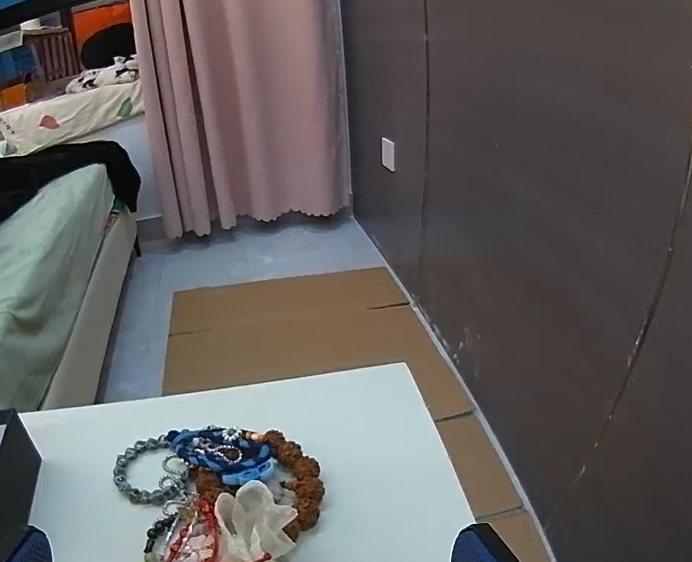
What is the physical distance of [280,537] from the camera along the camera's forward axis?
238mm

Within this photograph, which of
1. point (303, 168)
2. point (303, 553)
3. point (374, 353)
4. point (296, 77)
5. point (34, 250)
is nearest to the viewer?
point (303, 553)

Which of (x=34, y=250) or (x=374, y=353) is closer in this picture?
(x=34, y=250)

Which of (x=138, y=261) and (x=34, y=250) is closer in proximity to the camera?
(x=34, y=250)

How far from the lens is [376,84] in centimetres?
139.6

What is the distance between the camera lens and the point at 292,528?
256mm

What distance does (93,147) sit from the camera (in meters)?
1.222

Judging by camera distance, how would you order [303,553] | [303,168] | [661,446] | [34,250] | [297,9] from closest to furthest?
[303,553] → [661,446] → [34,250] → [297,9] → [303,168]

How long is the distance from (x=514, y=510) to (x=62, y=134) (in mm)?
1782

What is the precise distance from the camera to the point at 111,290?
1138mm

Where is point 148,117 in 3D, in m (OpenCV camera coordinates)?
(-0.614, -0.572, 1.445)

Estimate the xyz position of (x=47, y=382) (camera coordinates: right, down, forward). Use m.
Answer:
(-0.460, 0.143, 0.631)

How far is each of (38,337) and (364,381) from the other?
54.0 centimetres

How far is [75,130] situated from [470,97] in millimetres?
1353

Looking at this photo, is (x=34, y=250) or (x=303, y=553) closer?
(x=303, y=553)

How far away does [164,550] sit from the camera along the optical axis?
0.828 ft

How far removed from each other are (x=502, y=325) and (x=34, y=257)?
33.68 inches

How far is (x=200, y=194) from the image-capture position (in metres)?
1.624

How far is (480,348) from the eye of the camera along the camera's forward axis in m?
0.985

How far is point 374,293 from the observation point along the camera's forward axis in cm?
141.1

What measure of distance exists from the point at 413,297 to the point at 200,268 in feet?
2.317

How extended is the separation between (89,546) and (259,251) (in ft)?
4.748

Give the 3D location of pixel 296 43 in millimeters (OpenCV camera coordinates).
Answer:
(-122, -808, 1478)
